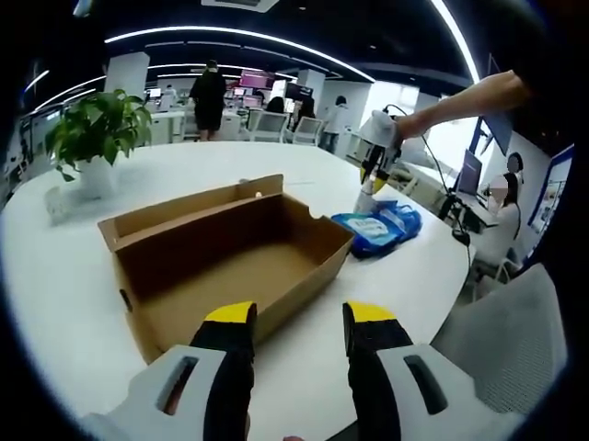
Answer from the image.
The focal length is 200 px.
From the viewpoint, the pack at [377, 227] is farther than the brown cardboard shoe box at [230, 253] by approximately twelve centimetres.
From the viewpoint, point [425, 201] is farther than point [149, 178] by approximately one hundred ninety-four centimetres.
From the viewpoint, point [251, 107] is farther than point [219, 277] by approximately two hundred sixty-nine centimetres.
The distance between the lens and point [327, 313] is twenty-five centimetres.
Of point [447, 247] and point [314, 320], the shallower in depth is point [314, 320].
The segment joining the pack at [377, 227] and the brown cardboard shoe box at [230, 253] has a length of thirty-two centimetres.
